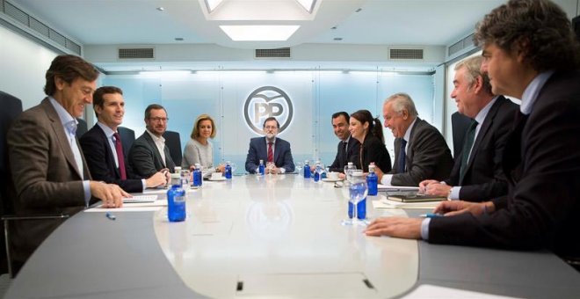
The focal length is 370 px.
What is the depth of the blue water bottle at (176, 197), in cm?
149.5
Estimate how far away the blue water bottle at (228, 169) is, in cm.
340.0
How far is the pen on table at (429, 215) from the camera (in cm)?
152.1
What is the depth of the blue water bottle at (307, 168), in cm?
345.9
